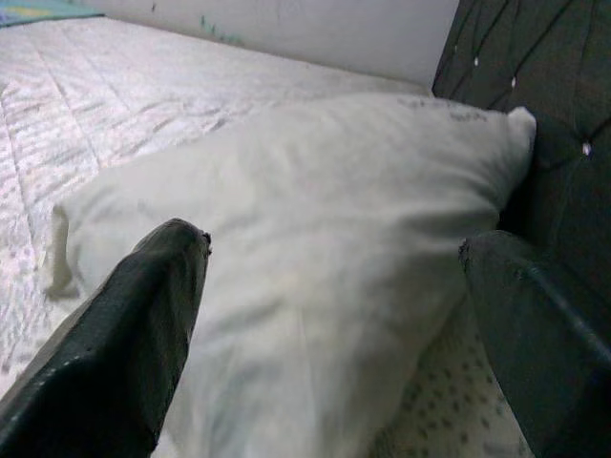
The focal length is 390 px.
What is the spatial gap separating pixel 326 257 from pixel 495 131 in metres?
0.340

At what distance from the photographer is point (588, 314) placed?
62 millimetres

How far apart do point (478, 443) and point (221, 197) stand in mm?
269

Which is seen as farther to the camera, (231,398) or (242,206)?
(242,206)

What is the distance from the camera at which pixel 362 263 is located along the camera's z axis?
22.8 cm

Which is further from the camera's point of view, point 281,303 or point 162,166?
point 162,166

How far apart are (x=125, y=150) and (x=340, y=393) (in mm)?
550

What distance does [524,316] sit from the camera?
7.4 centimetres

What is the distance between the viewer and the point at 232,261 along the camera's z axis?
23.1 centimetres

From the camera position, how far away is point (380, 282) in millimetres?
223

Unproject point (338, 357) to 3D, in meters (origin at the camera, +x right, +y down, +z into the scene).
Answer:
(0.016, 0.064, 0.187)

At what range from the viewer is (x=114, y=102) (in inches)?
29.58

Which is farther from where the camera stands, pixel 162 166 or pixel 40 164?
pixel 40 164

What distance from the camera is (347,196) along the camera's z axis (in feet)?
0.908

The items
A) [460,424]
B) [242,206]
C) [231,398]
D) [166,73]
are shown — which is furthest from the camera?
[166,73]

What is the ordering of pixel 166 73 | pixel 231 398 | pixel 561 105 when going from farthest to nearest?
pixel 166 73, pixel 561 105, pixel 231 398

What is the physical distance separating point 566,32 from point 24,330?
69.8 centimetres

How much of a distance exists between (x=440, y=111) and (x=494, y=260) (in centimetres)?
41.0

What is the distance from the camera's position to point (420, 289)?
9.51 inches

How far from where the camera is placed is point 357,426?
176 millimetres

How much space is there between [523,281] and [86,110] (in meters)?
0.795

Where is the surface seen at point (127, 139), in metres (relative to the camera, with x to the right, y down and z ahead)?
(-0.291, -0.139, 0.633)

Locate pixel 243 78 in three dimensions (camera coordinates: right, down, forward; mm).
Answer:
(-165, -387, 1031)
